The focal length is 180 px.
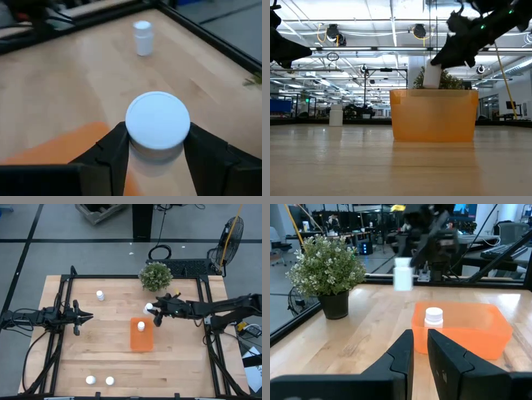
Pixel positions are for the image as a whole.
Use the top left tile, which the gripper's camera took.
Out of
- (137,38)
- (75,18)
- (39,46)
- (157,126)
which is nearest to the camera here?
(157,126)

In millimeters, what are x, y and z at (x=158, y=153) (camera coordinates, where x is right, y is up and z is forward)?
(14, -29, 90)

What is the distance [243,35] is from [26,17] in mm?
1948

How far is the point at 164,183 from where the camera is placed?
239mm

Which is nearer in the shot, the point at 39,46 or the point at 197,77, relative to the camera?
the point at 197,77

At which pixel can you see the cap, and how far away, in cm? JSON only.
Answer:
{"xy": [158, 120], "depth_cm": 9.5}

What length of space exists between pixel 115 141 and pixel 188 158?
0.132 feet

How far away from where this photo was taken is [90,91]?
0.368 meters

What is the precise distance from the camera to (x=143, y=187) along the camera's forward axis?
239 millimetres

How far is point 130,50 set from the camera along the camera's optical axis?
449mm

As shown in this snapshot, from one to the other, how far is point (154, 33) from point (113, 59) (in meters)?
0.150

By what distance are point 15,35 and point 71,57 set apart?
0.728 ft

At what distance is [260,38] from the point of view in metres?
1.671

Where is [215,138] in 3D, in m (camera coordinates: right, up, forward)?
(0.038, -0.018, 0.076)

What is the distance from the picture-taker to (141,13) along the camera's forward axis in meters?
0.580

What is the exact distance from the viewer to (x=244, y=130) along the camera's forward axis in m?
0.276

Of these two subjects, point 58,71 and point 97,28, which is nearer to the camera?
point 58,71

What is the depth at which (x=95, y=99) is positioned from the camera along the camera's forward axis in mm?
352
